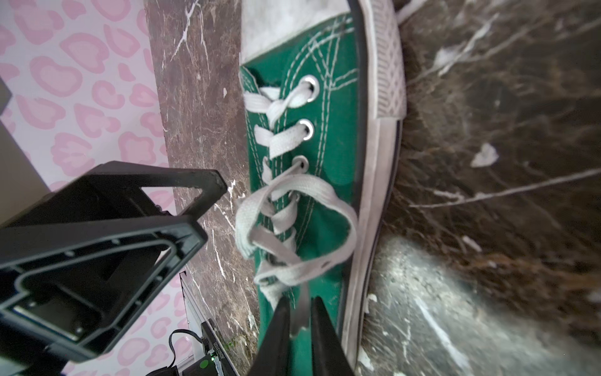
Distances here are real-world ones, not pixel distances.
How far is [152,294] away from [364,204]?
110 mm

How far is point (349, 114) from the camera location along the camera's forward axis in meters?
0.088

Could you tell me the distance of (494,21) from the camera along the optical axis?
2.81 inches

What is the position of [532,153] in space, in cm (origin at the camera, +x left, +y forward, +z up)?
(-7.7, 7.0, 1.1)

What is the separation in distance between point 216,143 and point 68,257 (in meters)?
0.204

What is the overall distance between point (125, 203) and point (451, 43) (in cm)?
19.0

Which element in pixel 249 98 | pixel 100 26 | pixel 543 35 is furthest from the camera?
pixel 100 26

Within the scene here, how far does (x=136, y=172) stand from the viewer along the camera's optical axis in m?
0.129

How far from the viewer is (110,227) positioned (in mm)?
88

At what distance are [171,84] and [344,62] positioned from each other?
0.417m

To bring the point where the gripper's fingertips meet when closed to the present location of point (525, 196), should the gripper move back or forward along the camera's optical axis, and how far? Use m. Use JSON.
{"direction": "back", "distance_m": 0.022}

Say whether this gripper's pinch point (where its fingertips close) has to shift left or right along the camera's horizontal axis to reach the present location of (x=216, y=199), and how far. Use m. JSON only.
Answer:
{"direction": "left", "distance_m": 0.054}

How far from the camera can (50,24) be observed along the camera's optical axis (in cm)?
42.4

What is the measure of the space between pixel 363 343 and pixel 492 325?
7.8 centimetres

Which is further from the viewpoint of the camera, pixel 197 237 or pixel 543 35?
pixel 197 237

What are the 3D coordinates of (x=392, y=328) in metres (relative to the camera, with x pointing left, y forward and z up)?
(-0.053, 0.120, -0.075)

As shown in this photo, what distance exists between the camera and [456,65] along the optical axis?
0.081 meters

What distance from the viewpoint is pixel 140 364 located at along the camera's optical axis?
62.2 cm

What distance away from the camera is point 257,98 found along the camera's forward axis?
109 millimetres

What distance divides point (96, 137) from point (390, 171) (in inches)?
25.90

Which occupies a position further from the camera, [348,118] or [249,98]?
[249,98]

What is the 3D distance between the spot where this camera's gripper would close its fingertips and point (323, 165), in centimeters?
6.2

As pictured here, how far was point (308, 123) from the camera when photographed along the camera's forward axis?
9.8 centimetres

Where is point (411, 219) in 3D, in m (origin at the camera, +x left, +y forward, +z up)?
(-0.055, 0.103, -0.014)

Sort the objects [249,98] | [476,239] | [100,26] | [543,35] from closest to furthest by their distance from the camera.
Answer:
1. [543,35]
2. [476,239]
3. [249,98]
4. [100,26]

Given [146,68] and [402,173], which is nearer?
[402,173]

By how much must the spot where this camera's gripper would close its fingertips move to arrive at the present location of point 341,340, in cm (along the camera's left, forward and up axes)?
(-2.4, 2.2, -2.8)
